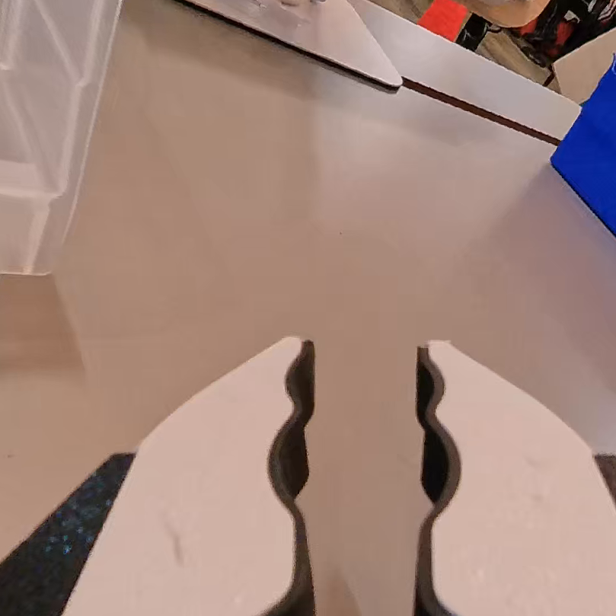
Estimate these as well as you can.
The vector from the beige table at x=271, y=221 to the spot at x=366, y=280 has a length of 53 millimetres.
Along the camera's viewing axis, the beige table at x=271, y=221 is 300 millimetres out.
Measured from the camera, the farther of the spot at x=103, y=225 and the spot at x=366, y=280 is the spot at x=366, y=280.
